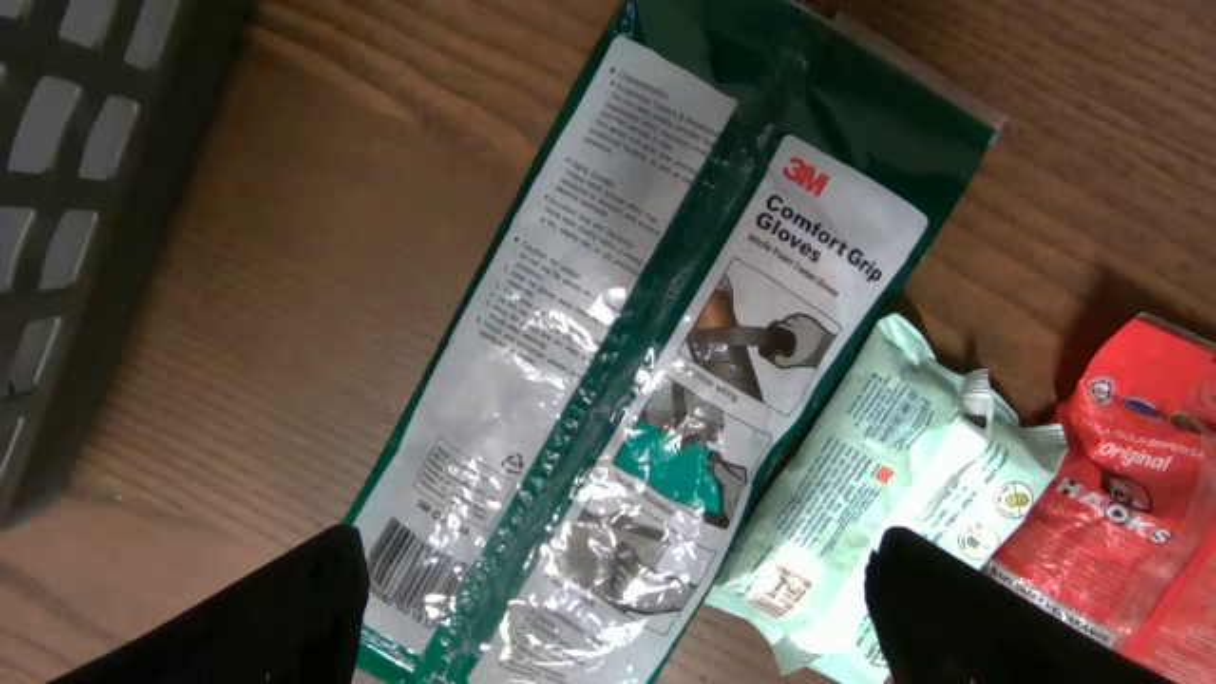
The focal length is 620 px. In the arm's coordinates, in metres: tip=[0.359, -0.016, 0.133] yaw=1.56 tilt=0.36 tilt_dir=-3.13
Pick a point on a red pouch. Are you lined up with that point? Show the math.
Red pouch: pixel (1095, 557)
Where the gripper would land: (613, 401)
Offset right in the picture ≈ 0.165 m
Offset up in the picture ≈ -0.049 m
Picture right, in the arm's axes = (cos(yaw), sin(yaw)) = (cos(1.56), sin(1.56)) = (0.011, 1.000)
Picture up, in the arm's axes = (-sin(yaw), cos(yaw)) = (-1.000, 0.011)
Move = offset right * picture right + offset up * picture up = 0.165 * (0.011, 1.000) + (-0.049) * (-1.000, 0.011) = (0.051, 0.164) m
Goal = tip + move = (0.359, -0.016) + (0.051, 0.164) = (0.410, 0.148) m
Length of the move = sqrt(0.051^2 + 0.164^2) = 0.172 m
Lined up (within 0.02 m)? 0.172 >= 0.02, so no
